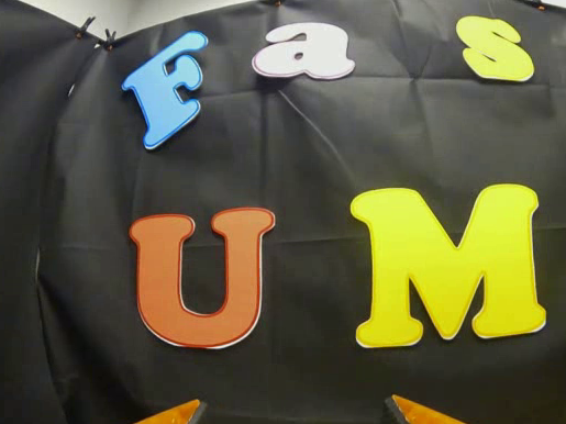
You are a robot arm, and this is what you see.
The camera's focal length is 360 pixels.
> What distance separates the spot at pixel (384, 90) from the spot at pixel (158, 286)?
A) 30.9 cm B) 62.5 cm
B)
> What distance separates the spot at pixel (337, 280) from the spot at pixel (167, 338)?
A) 16.2 cm B) 34.7 cm
B)
> Work out whether the spot at pixel (337, 280) or the spot at pixel (384, 90) is the more distant one.
A) the spot at pixel (337, 280) B) the spot at pixel (384, 90)
B)
> Can you tell how far the spot at pixel (228, 338) is from the camera?
A) 27.8 cm B) 122.0 cm C) 255.5 cm D) 58.3 cm
D)
> Let me know the depth of the spot at pixel (268, 331).
A) 12.0 cm B) 20.2 cm C) 57.0 cm D) 33.9 cm
C)
